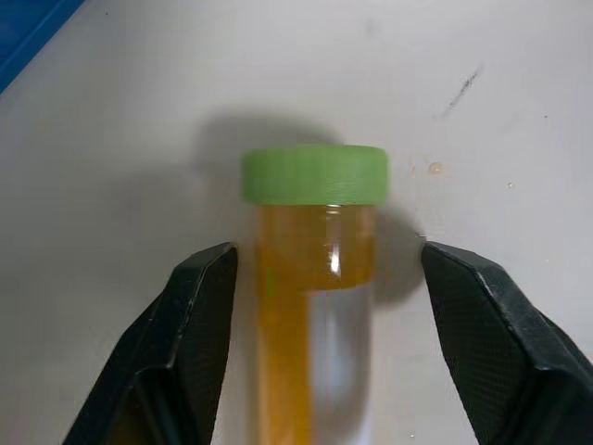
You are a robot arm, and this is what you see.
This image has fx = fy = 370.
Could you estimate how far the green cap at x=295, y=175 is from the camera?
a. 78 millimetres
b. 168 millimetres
a
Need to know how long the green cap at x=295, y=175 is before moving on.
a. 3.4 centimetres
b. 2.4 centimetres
a
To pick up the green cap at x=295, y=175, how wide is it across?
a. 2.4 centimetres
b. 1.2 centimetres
b
